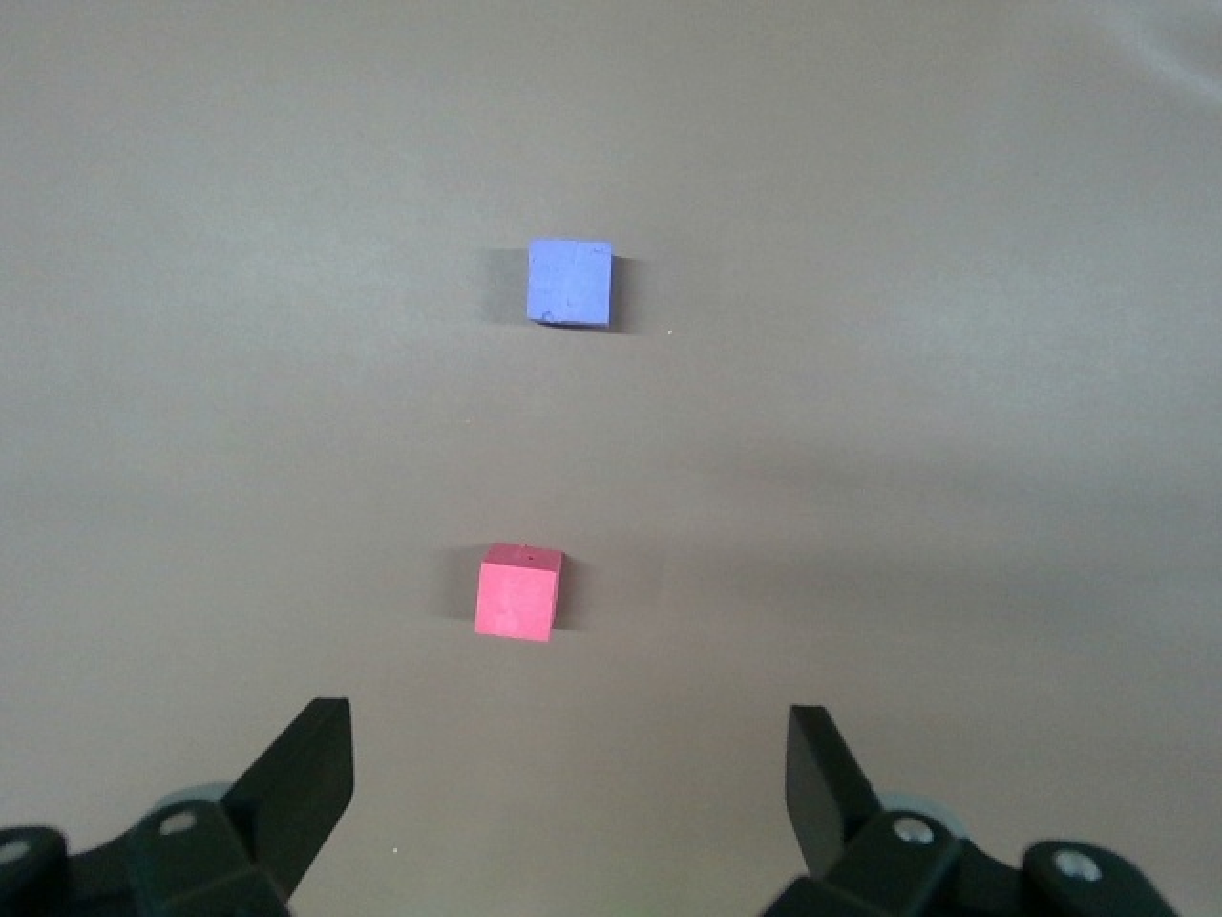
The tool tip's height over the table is 465mm.
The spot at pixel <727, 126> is 0mm above the table.
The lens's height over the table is 619mm.
